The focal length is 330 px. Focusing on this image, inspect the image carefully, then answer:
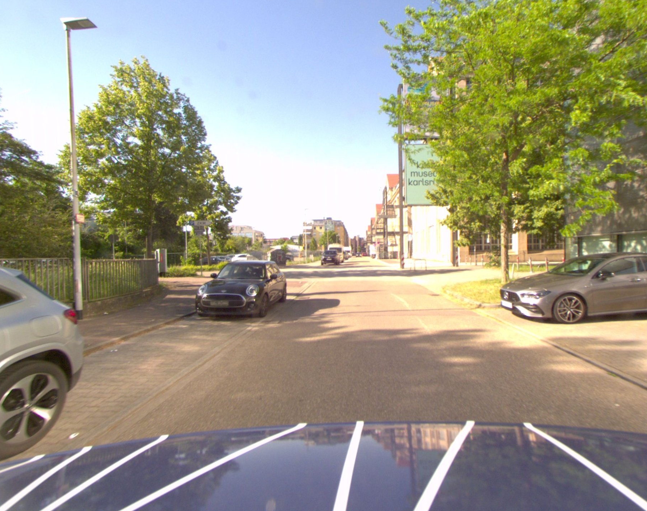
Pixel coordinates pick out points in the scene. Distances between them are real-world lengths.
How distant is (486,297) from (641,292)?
4.40 m

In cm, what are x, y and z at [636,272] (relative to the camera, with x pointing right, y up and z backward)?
(670, -37, -622)

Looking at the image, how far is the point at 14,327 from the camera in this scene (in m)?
3.04

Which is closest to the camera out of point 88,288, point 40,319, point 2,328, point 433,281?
point 2,328

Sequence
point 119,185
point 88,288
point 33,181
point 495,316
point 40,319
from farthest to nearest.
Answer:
point 119,185 → point 33,181 → point 88,288 → point 495,316 → point 40,319

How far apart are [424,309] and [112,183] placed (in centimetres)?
2177

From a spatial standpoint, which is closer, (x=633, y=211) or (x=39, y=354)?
(x=39, y=354)

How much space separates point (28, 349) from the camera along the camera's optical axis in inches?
117

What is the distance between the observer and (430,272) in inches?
861

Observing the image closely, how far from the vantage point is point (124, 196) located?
2179 cm

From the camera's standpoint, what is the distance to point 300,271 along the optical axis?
1046 inches

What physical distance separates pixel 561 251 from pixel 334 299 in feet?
100

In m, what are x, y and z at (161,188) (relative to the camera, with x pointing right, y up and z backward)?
(-10.01, 4.18, -21.94)

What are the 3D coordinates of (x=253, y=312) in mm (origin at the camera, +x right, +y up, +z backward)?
(-1652, -1389, -8217)

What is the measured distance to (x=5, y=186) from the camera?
9.72m

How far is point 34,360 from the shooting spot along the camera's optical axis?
3.03m

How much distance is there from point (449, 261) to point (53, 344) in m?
33.6

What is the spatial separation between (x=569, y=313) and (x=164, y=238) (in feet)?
224

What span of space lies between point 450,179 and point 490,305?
5.50m

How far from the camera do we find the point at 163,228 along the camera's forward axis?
2329 inches

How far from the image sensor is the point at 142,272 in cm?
1169

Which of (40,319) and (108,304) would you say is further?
(108,304)

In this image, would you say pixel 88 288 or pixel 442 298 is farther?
pixel 442 298
